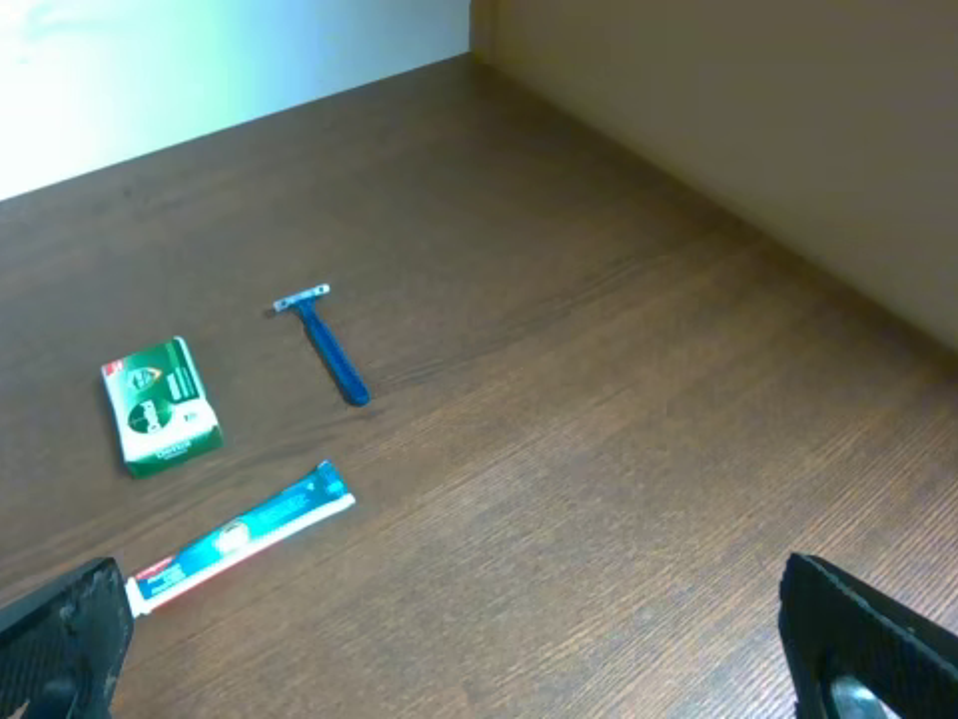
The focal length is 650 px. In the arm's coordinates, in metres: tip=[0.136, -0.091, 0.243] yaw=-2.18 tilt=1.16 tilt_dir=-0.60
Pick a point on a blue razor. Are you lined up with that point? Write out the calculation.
Blue razor: pixel (298, 300)
Where the gripper would land if lowered straight down: below the picture
Error right in the picture ≈ -0.116 m
Error up in the picture ≈ 0.327 m
Picture right, in the arm's axes = (cos(yaw), sin(yaw)) = (cos(-2.18), sin(-2.18)) = (-0.572, -0.820)
Picture up, in the arm's axes = (-sin(yaw), cos(yaw)) = (0.820, -0.572)
Move = error right × picture right + error up × picture up = -0.116 × (-0.572, -0.820) + 0.327 × (0.820, -0.572) = (0.334, -0.092) m
New position = tip + move = (0.136, -0.091) + (0.334, -0.092) = (0.470, -0.183) m
Length of the move = √(0.334² + (-0.092)²) = 0.346 m
Lined up (within 0.02 m)? 0.346 ≥ 0.02, so no
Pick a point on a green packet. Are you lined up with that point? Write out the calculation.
Green packet: pixel (166, 418)
Where the gripper would land if lowered straight down: below the picture
Error right in the picture ≈ -0.176 m
Error up in the picture ≈ 0.202 m
Picture right, in the arm's axes = (cos(yaw), sin(yaw)) = (cos(-2.18), sin(-2.18)) = (-0.572, -0.820)
Picture up, in the arm's axes = (-sin(yaw), cos(yaw)) = (0.820, -0.572)
Move = error right × picture right + error up × picture up = -0.176 × (-0.572, -0.820) + 0.202 × (0.820, -0.572) = (0.266, 0.029) m
New position = tip + move = (0.136, -0.091) + (0.266, 0.029) = (0.402, -0.062) m
Length of the move = √(0.266² + 0.029²) = 0.268 m
Lined up (within 0.02 m)? 0.268 ≥ 0.02, so no
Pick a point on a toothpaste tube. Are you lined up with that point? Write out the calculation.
Toothpaste tube: pixel (316, 498)
Where the gripper would land if lowered straight down: below the picture
Error right in the picture ≈ -0.078 m
Error up in the picture ≈ 0.156 m
Picture right, in the arm's axes = (cos(yaw), sin(yaw)) = (cos(-2.18), sin(-2.18)) = (-0.572, -0.820)
Picture up, in the arm's axes = (-sin(yaw), cos(yaw)) = (0.820, -0.572)
Move = error right × picture right + error up × picture up = -0.078 × (-0.572, -0.820) + 0.156 × (0.820, -0.572) = (0.173, -0.025) m
New position = tip + move = (0.136, -0.091) + (0.173, -0.025) = (0.309, -0.116) m
Length of the move = √(0.173² + (-0.025)²) = 0.175 m
Lined up (within 0.02 m)? 0.175 ≥ 0.02, so no
